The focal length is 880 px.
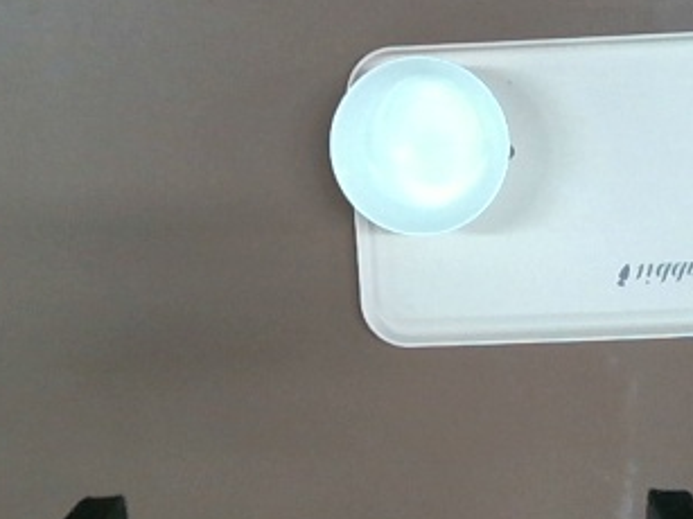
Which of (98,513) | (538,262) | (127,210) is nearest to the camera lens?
(98,513)

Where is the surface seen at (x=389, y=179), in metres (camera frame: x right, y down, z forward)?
(0.031, -0.057, 0.613)

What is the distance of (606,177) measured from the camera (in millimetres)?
611

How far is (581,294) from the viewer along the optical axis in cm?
63.3

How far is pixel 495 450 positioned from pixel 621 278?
16.3cm

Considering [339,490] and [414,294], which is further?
[339,490]

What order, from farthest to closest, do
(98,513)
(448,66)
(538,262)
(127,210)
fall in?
(127,210), (538,262), (448,66), (98,513)

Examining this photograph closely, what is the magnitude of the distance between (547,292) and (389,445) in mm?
170

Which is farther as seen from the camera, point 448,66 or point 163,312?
point 163,312

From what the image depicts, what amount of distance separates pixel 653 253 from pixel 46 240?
0.453m

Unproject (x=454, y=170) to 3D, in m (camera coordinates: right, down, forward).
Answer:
(0.076, -0.063, 0.607)

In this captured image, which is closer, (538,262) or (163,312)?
(538,262)

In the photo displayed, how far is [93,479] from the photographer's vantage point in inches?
28.69

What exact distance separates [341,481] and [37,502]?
245mm

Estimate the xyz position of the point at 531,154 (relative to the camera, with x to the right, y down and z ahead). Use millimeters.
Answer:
(133, -75, 615)

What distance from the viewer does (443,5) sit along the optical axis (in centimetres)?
60.2

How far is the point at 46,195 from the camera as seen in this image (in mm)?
681

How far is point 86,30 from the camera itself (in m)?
0.647

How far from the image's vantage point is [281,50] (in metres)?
0.628

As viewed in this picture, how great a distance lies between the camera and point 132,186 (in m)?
0.669

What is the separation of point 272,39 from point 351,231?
15.0 cm

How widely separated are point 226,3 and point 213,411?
0.308m

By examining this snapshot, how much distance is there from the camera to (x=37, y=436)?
728 mm
